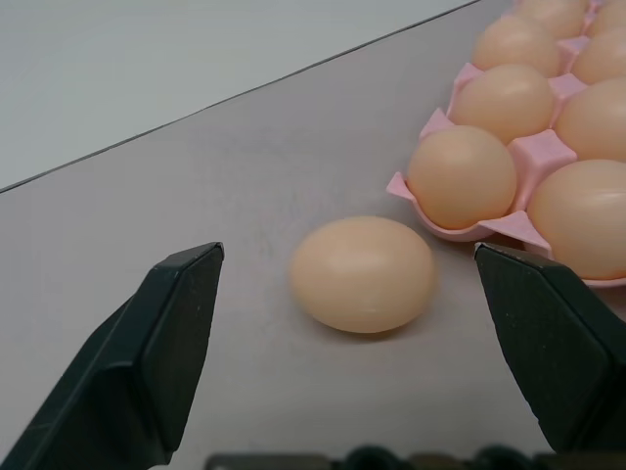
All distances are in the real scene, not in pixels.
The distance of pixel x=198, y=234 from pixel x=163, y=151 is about 7 cm.
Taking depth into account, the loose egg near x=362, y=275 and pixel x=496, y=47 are 14 cm apart.
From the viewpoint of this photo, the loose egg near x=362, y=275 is 11 cm away.
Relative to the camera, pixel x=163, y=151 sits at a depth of 20 cm.
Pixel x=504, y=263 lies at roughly 9 cm from the camera.
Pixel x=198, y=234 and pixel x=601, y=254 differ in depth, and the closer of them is pixel x=601, y=254.
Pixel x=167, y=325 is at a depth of 7 cm.
